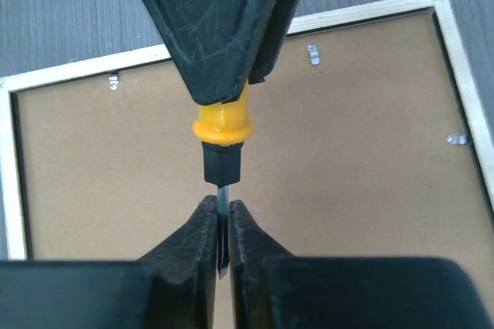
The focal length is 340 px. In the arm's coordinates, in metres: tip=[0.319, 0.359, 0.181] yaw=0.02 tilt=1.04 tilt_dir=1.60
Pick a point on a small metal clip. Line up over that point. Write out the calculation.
Small metal clip: at (314, 53)
Going straight down, the gripper lands at: (227, 214)
Gap right in the picture ≈ 0.083 m
Gap up in the picture ≈ 0.149 m
Picture right, in the arm's axes = (cos(yaw), sin(yaw)) = (cos(0.02), sin(0.02)) = (1.000, 0.020)
Picture up, in the arm's axes = (-sin(yaw), cos(yaw)) = (-0.020, 1.000)
Move = gap right × picture right + gap up × picture up = 0.083 × (1.000, 0.020) + 0.149 × (-0.020, 1.000) = (0.080, 0.151) m
Goal = tip + move = (0.319, 0.359) + (0.080, 0.151) = (0.399, 0.510) m
Distance to move = √(0.080² + 0.151²) = 0.171 m
Lined up before moving (within 0.02 m)? 0.171 ≥ 0.02, so no
